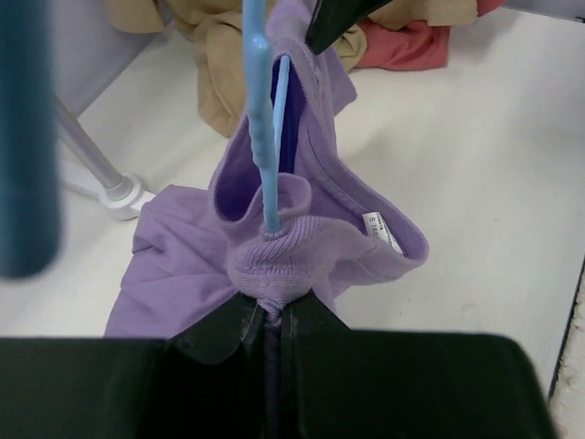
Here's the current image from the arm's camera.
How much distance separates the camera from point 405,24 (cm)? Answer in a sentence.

Point 405,24 is at a depth of 56.4cm.

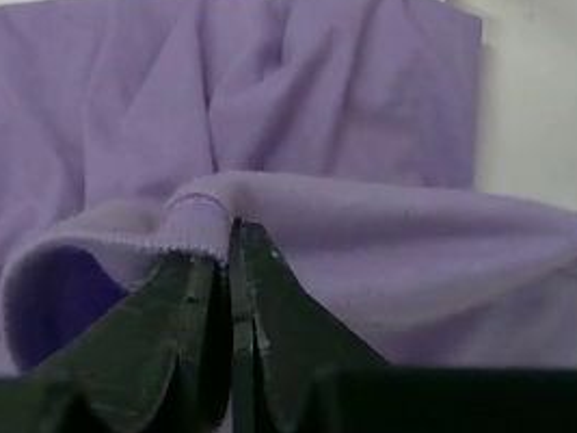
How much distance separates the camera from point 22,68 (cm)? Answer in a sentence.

Point 22,68 is at a depth of 43.2cm.

